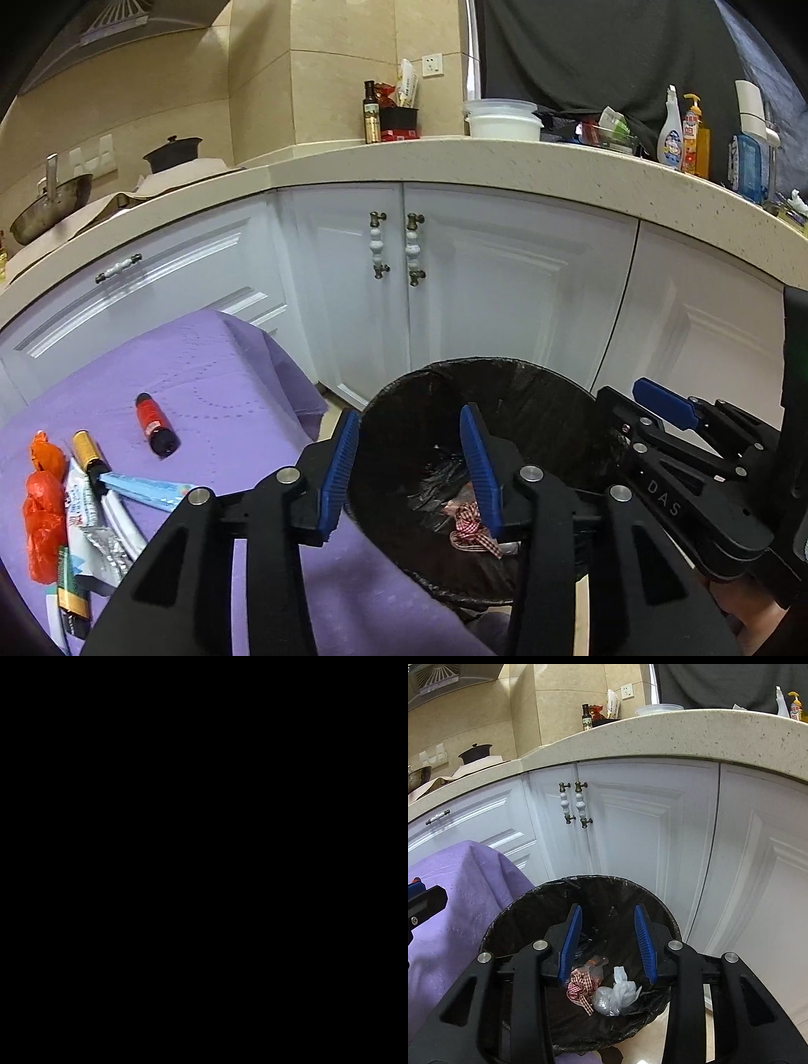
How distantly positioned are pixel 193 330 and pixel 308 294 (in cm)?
48.2

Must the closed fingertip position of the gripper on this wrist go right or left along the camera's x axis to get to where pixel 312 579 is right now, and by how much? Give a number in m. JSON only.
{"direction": "left", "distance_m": 0.046}

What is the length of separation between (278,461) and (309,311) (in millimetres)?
686

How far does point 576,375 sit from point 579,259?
0.561 ft

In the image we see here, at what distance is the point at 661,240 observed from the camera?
247 millimetres

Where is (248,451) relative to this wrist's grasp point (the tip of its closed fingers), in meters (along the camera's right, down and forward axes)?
(-0.106, 0.039, 0.045)

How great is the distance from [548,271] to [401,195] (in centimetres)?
25.0

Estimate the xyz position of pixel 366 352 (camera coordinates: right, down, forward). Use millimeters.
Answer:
(-100, 29, 727)

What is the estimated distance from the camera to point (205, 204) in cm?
51.4

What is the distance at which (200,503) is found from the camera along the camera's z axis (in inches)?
2.37

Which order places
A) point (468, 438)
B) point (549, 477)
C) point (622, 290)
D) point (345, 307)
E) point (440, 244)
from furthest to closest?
point (345, 307) → point (440, 244) → point (622, 290) → point (468, 438) → point (549, 477)

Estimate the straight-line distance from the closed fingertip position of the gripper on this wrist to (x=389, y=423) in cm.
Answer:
21.1

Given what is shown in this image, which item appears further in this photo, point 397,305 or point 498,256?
point 397,305

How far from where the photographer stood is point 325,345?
0.850 meters

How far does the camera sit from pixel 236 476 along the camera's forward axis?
15.8 centimetres

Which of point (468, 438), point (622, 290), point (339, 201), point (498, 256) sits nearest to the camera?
point (468, 438)

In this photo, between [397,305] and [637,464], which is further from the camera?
[397,305]

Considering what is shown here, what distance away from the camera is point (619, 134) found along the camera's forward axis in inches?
21.10

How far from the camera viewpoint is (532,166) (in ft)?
0.931

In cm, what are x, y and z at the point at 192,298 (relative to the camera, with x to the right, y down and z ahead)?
(-49.4, -9.6, 58.0)

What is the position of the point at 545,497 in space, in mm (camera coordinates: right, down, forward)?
(34, 39, 65)

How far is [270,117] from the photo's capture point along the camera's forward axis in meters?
0.703

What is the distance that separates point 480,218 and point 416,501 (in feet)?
1.258

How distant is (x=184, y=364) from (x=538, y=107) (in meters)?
0.980

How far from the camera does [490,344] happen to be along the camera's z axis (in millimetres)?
485

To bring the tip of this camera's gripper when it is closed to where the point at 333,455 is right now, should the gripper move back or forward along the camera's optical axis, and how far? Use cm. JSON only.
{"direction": "back", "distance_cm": 4.2}
